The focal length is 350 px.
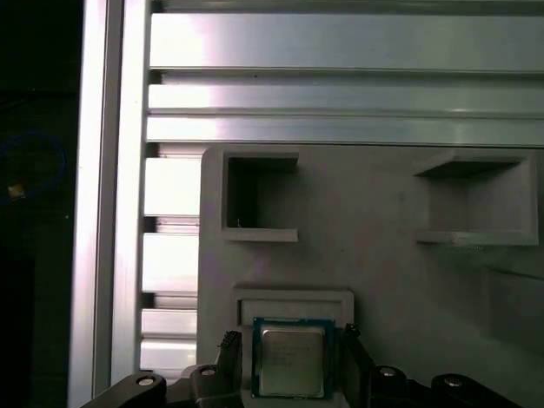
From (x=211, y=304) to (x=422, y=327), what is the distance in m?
0.11

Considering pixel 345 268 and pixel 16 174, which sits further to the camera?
pixel 16 174

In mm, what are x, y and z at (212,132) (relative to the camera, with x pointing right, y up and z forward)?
(-32, 38, 185)

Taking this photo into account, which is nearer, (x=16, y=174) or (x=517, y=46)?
(x=517, y=46)

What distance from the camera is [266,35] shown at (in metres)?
0.19

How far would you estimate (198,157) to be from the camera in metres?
0.19

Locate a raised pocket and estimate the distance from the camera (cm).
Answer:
(293,301), 16.2 cm

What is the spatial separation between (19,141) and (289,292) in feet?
4.03

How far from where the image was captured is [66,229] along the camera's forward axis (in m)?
1.04

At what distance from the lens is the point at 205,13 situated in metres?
0.19

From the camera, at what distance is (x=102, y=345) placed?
7.10 inches

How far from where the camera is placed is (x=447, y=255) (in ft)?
0.56

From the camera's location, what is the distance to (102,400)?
0.09 metres

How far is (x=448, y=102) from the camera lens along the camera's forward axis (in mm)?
184

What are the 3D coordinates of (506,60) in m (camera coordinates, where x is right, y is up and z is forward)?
(0.125, 0.077, 0.184)

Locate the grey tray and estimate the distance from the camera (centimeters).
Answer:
(385, 283), 17.2 centimeters

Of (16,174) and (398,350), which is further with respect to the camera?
(16,174)

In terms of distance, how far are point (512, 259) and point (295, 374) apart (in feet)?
0.40

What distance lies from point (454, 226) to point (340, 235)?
2.27 inches
